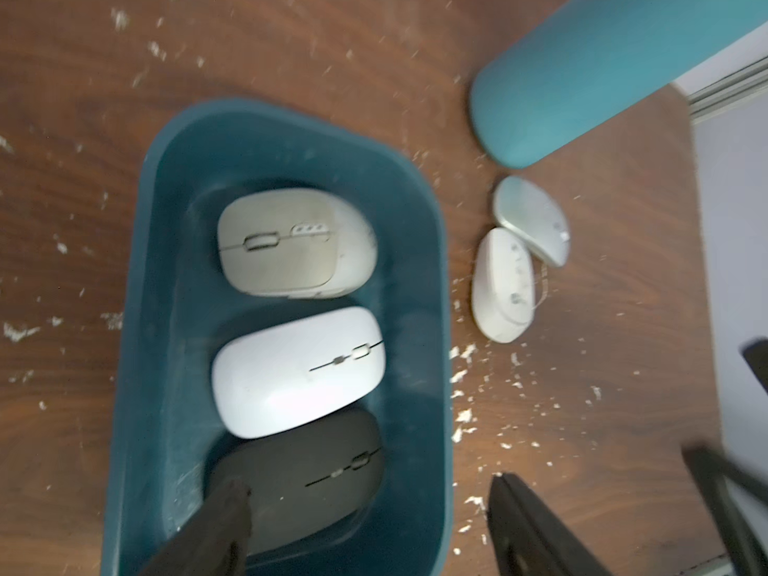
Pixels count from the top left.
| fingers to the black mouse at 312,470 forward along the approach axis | 2.9 inches |
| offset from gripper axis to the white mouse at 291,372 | 1.6 inches left, then 1.4 inches down |
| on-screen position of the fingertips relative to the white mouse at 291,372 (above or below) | below |
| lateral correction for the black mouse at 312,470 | left |
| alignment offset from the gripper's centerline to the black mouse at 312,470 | 1.1 inches left, then 3.4 inches down |
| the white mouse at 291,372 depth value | 7.7 inches |
